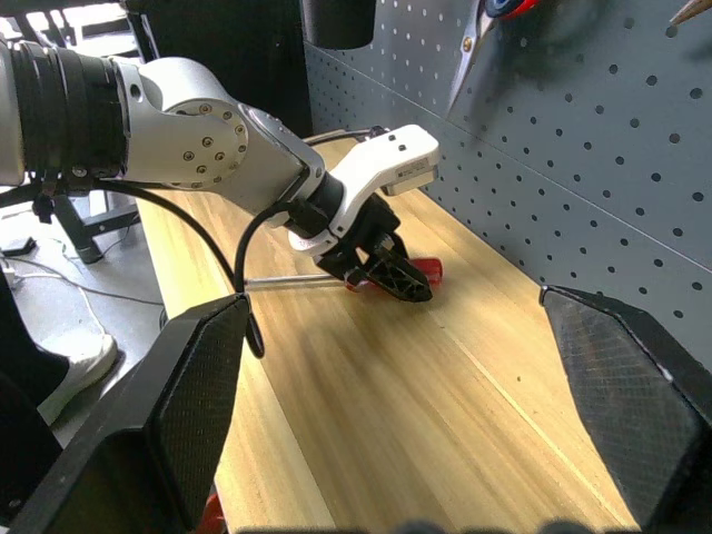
Q1. Camera-to-pixel 355,315 range? [meters] Roughly is fine.
A1. 0.36 metres

Q2. does pixel 688,510 sit closer to the lens than pixel 286,325 does
Yes or no?
A2. yes

Q3. From the camera's point of view, is pixel 639,302 or pixel 694,149 farther away?
A3. pixel 639,302

Q4. From the viewpoint of this shot, is pixel 245,476 under 0.4 metres away? Yes or no?
A4. yes

